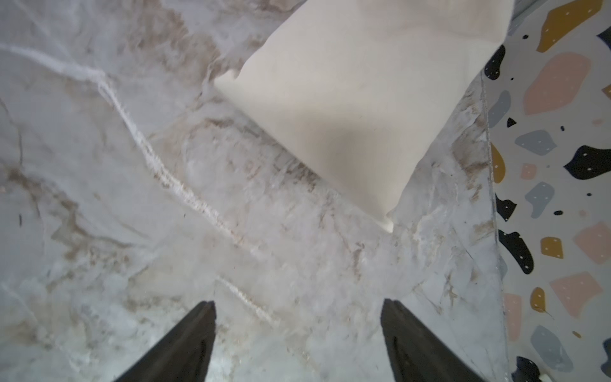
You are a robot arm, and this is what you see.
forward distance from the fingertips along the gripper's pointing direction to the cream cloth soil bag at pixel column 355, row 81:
9.2 cm.
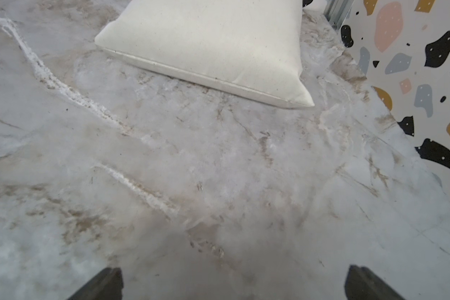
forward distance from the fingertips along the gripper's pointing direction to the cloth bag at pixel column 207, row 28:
15.3 cm.
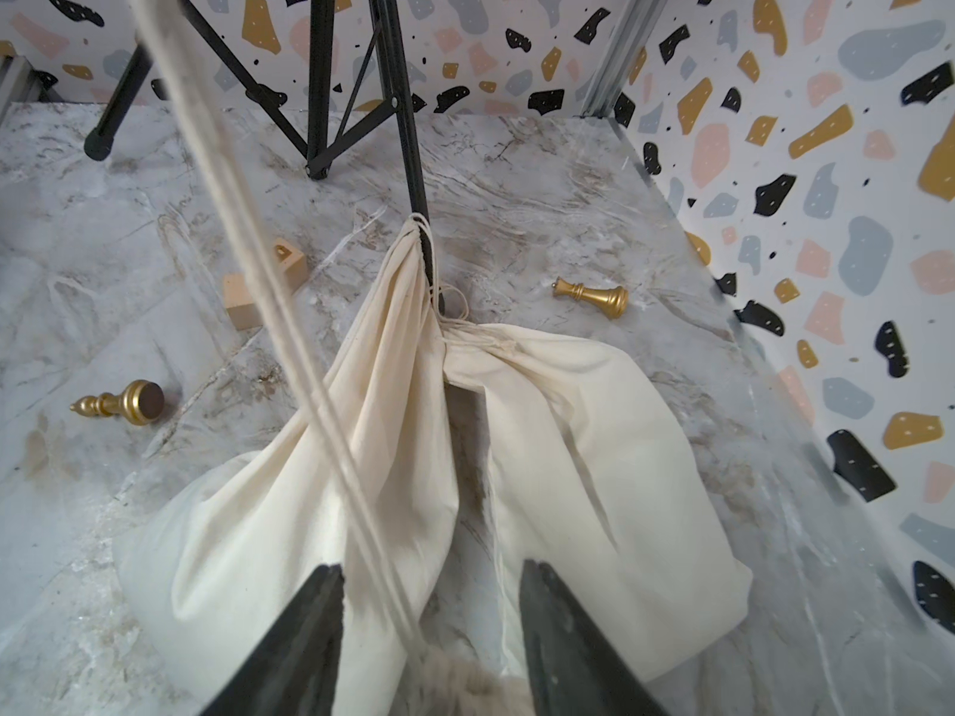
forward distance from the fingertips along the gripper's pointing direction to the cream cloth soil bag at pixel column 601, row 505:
10.4 cm.
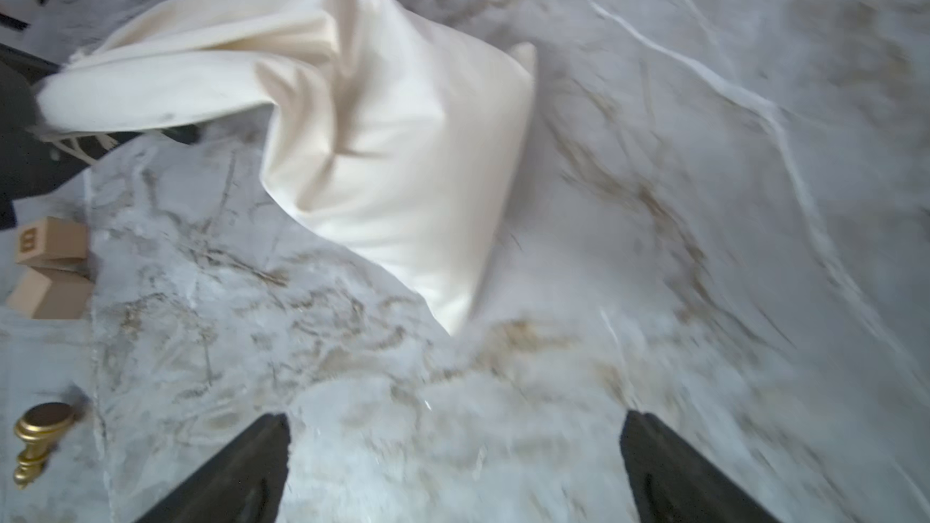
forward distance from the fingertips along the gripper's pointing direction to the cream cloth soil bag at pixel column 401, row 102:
12.9 cm.
